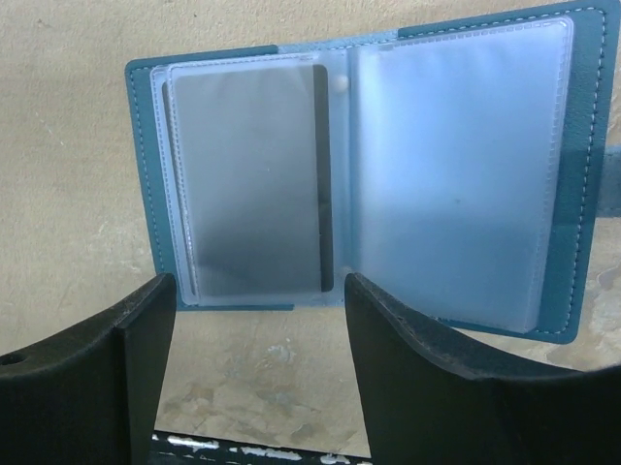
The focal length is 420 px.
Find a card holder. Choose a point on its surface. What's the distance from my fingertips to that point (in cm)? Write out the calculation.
Where the fingertips would meet: at (259, 282), depth ≈ 15.0 cm
Card holder: at (385, 155), depth ≈ 14.9 cm
Ahead = object depth - fingertip depth = 14.9 - 15.0 = -0.1 cm
Right of the fingertips ≈ 4.5 cm
Down from the fingertips ≈ -4.5 cm
Distance = sqrt(ahead^2 + right^2 + down^2) = sqrt((-0.1)^2 + 4.5^2 + (-4.5)^2) = 6.4 cm
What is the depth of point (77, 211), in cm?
18.1
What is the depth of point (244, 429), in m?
0.20
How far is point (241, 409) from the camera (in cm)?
20.1
